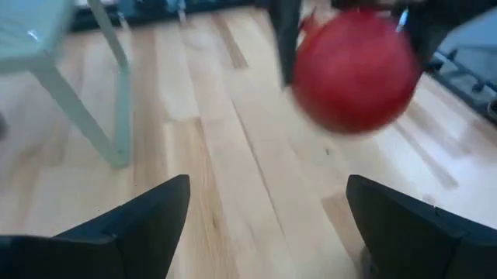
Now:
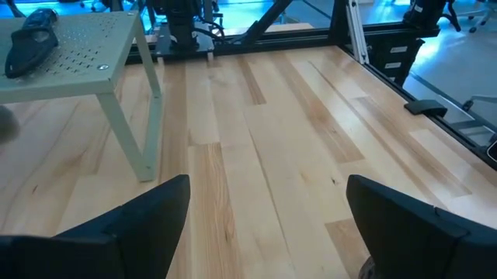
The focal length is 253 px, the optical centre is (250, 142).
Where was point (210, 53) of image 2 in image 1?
[181, 12]
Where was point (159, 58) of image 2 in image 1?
[123, 21]
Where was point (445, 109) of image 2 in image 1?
[442, 63]
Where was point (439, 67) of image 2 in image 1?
hidden
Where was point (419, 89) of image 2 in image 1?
hidden
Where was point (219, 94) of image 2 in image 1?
[195, 59]
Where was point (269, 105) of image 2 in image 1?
[251, 69]
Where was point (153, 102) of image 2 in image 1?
[120, 74]
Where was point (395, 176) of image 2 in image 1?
[392, 140]
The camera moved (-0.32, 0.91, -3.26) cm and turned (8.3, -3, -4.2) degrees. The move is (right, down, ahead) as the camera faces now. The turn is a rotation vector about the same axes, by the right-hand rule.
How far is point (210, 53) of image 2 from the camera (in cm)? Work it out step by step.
In image 1: (181, 12)
Lens distortion: small
Without the rotation = (181, 12) rotated by (-8.3, 3, 4.2) degrees = (206, 53)
Parallax in x = 206 − 210 = -4 px, too small to triangulate
Estimated depth ≈ 54.0 cm
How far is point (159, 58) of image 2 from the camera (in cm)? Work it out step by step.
In image 1: (123, 21)
Lens distortion: small
Without the rotation = (123, 21) rotated by (-8.3, 3, 4.2) degrees = (153, 58)
Parallax in x = 153 − 159 = -6 px, too small to triangulate
Estimated depth ≈ 53.3 cm
